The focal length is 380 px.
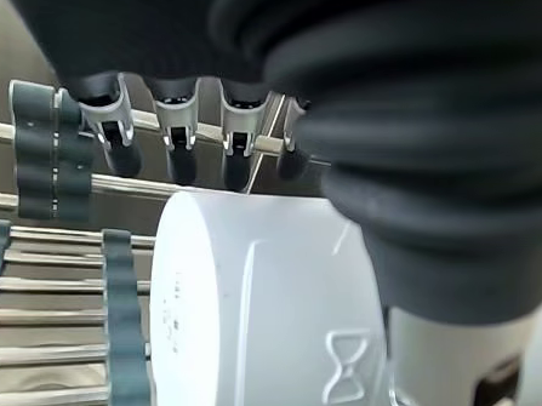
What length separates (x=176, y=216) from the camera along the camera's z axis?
0.11 m

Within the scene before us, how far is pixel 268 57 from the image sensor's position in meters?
0.07

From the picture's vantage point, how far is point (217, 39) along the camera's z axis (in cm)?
7.3

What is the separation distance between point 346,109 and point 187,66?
0.04m

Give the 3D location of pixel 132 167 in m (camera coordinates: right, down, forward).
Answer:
(-0.058, -0.015, 0.158)

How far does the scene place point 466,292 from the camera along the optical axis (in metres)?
0.06

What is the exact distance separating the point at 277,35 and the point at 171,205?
0.07m

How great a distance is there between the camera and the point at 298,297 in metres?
0.09

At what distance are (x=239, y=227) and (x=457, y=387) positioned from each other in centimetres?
5.8

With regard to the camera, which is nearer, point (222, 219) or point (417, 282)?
point (417, 282)

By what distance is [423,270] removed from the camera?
0.06 meters

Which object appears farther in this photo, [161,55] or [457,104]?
[161,55]

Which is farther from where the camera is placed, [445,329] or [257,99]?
[257,99]

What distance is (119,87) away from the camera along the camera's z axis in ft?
0.42

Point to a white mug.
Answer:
[269,346]

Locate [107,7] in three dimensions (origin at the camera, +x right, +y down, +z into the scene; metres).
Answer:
(-0.030, -0.035, 0.071)

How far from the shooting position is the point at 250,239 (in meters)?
0.09

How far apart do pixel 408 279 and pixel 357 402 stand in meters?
0.04
